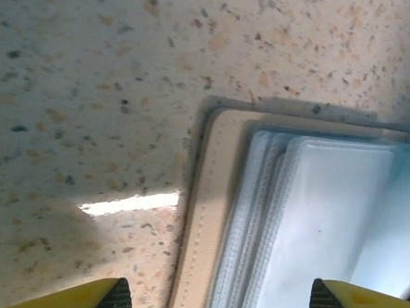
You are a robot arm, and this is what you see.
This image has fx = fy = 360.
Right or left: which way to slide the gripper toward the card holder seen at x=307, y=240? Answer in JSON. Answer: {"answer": "right"}
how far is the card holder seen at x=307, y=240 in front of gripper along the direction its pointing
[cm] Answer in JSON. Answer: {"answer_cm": 3}
